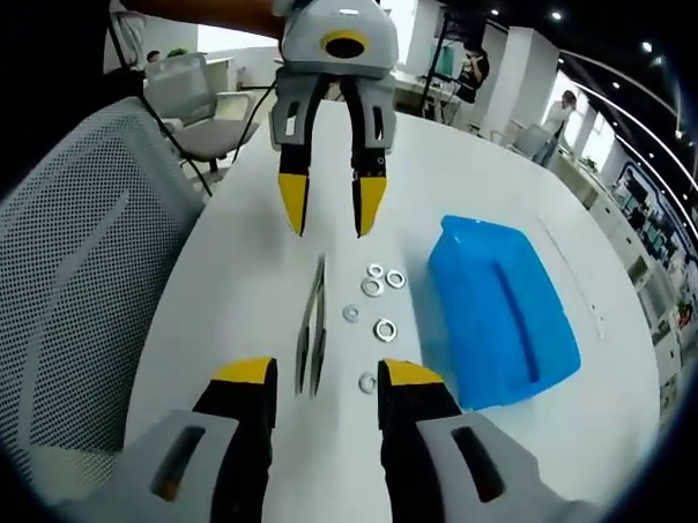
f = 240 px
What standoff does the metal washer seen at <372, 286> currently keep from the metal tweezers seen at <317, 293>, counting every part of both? 0.03 m
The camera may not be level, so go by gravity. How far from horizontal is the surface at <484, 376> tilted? 86°
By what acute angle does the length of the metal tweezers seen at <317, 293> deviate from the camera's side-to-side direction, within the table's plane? 87°
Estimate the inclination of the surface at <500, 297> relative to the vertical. 88°
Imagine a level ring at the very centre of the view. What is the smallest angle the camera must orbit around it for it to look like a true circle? 42°
